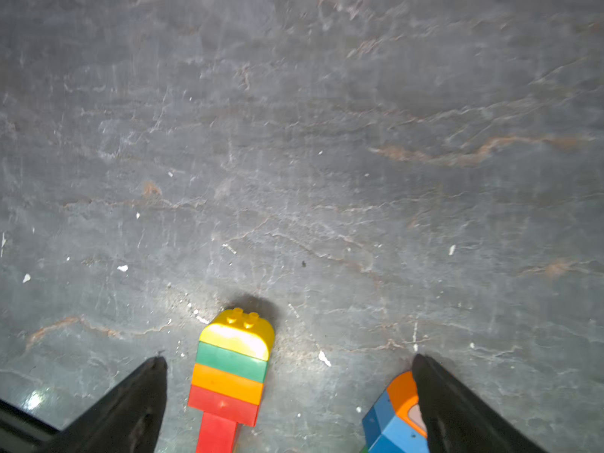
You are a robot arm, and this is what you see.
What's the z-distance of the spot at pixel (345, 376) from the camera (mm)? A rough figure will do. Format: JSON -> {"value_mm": 244}
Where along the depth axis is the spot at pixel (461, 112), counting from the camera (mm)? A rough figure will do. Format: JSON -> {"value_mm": 229}
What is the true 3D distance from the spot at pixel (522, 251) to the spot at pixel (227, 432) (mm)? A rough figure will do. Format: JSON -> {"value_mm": 300}
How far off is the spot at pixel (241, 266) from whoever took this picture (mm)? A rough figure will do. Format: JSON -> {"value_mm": 247}
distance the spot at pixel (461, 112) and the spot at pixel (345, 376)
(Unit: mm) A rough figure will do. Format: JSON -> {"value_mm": 247}
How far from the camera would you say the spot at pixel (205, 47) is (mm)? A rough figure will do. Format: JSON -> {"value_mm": 241}
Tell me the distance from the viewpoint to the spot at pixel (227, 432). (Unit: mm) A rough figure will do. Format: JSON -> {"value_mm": 224}
